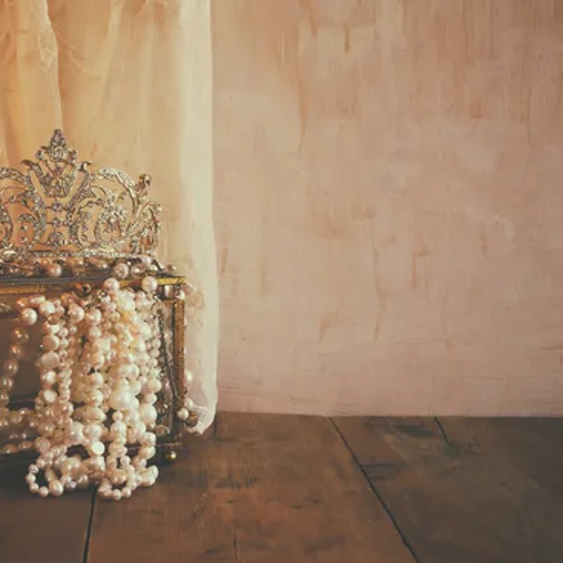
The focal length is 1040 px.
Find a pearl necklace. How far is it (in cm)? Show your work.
Position in the image: (86, 391)
Endpoints: (60, 494), (111, 278)
Apparent span = √((111 − 60)² + (494 − 278)²) = 222 px
Physical span ≈ 12.0 cm
Distance from the camera = focal length × physical span ÷ apparent span = 1040 × 12.0 ÷ 222 = 56.2 cm
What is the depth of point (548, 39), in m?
0.686
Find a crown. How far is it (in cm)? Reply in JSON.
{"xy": [32, 214], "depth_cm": 61.5}
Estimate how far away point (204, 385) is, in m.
0.652
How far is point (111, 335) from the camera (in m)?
0.568
